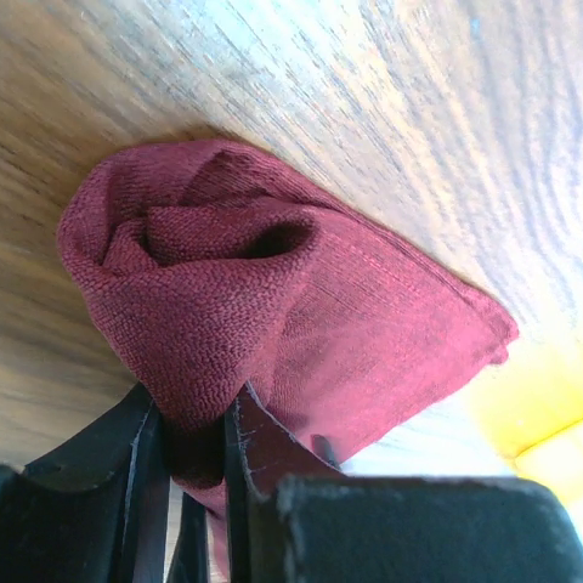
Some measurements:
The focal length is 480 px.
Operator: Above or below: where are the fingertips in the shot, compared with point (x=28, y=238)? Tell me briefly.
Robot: In the shot, the fingertips are below point (x=28, y=238).
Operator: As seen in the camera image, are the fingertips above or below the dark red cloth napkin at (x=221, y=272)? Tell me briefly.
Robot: In the camera image, the fingertips are below the dark red cloth napkin at (x=221, y=272).
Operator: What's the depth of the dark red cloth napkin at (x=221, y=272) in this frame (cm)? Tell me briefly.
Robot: Approximately 10.3 cm.
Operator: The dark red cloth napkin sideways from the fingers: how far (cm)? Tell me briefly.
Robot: Best guess: 0.7 cm right.
